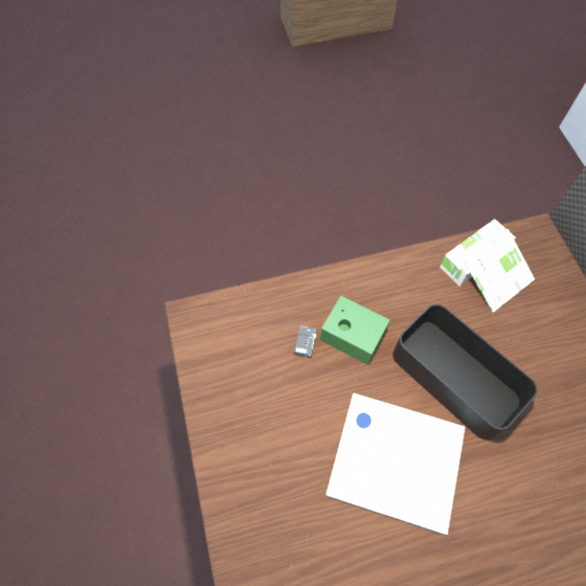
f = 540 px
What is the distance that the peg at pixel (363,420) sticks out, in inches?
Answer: 0.3
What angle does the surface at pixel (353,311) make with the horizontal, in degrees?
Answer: 0
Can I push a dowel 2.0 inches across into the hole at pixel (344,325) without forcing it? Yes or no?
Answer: No
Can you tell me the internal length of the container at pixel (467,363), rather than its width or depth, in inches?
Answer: 8.7
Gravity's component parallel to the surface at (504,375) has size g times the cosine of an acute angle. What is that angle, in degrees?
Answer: 0
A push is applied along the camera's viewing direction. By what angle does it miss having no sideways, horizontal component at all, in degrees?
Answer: 27
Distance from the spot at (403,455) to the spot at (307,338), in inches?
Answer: 10.3
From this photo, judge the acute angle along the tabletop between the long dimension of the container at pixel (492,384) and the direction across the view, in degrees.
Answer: 46
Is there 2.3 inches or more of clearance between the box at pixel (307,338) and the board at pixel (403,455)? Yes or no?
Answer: Yes
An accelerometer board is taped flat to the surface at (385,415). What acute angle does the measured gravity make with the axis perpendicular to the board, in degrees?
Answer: 0
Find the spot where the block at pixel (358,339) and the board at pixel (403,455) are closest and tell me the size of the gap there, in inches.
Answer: 2.4
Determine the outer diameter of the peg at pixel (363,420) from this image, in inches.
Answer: 1.1
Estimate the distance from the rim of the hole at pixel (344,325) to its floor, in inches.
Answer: 0.9
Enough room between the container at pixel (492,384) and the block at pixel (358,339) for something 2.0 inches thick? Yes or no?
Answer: No
